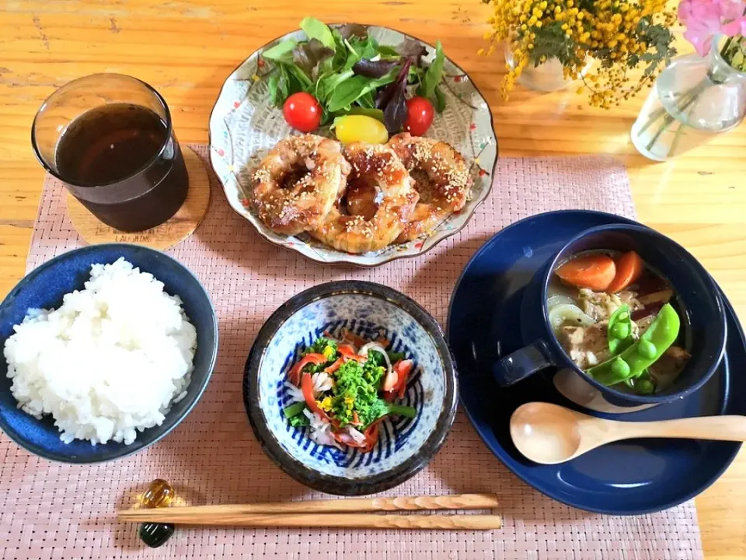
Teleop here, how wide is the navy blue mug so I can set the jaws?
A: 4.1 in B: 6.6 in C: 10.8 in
A
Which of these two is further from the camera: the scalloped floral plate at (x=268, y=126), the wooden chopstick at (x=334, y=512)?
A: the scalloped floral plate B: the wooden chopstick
A
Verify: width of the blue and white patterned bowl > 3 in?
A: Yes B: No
A
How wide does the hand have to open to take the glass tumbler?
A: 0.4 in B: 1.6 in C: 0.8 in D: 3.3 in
D
